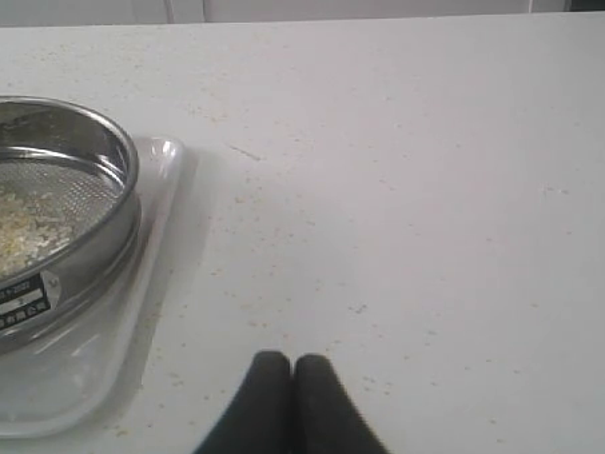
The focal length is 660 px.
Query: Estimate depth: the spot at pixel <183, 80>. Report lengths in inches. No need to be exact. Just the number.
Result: 23
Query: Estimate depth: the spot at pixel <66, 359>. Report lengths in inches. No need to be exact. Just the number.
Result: 13
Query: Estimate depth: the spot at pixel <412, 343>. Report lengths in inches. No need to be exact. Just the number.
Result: 14
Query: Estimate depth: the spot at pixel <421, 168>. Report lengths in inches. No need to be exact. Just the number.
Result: 18
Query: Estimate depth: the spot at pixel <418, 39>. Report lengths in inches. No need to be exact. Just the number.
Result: 25
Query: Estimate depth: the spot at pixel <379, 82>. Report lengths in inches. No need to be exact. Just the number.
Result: 23
